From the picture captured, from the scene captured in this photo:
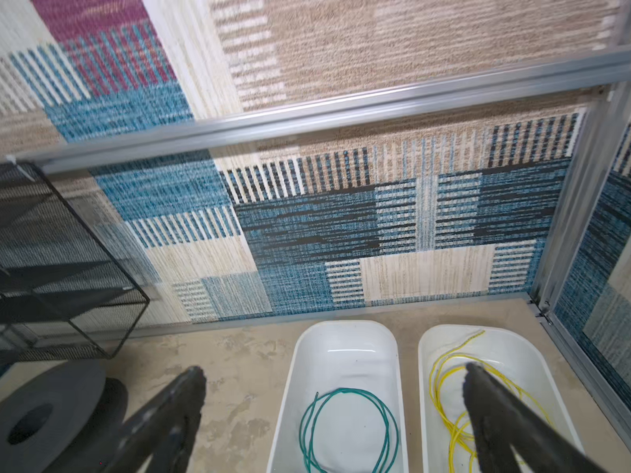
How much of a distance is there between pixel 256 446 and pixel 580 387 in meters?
0.48

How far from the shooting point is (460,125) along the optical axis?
37.3cm

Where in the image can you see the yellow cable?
(436, 377)

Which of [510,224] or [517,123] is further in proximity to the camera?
[510,224]

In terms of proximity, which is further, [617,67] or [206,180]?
[206,180]

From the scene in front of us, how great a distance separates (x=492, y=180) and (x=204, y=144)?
439 mm

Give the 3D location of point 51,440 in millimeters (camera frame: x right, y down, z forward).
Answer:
(-380, 276, 419)

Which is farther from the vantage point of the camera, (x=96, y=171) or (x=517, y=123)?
(x=96, y=171)

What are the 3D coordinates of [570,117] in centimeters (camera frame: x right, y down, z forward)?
(36.3, -15.9, 34.9)

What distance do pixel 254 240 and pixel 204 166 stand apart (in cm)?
15.0

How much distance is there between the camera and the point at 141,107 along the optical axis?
40.2cm

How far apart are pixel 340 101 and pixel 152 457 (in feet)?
1.08

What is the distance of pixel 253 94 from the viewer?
0.38 meters

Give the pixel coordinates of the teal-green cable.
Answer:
(345, 391)

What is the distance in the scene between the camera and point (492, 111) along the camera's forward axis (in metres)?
0.36

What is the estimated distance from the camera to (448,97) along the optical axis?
0.30m

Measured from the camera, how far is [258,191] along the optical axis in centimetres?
46.7

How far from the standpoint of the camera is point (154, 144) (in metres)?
0.38

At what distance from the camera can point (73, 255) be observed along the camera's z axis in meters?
0.58
